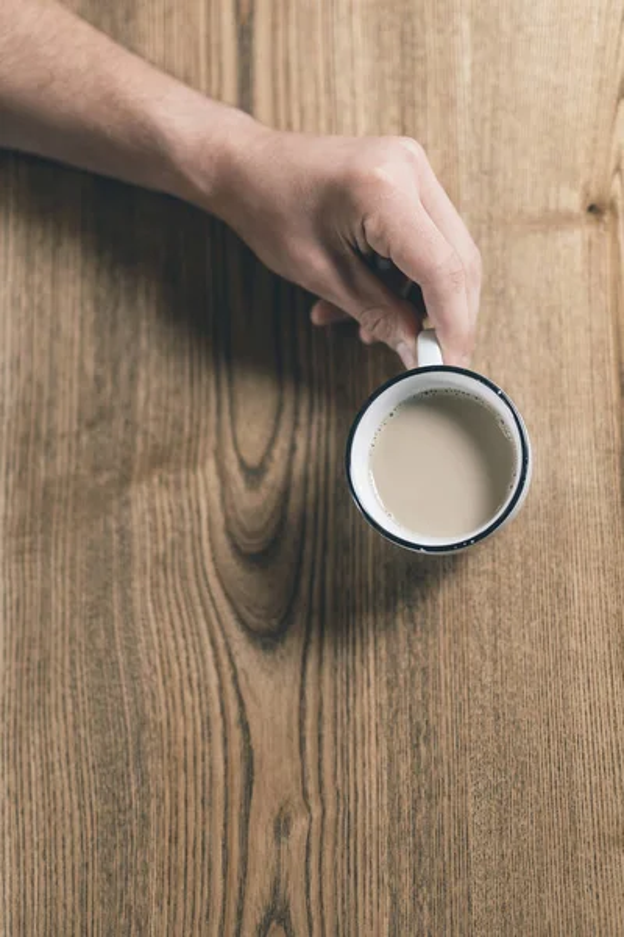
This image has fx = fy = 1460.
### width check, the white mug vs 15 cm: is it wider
no

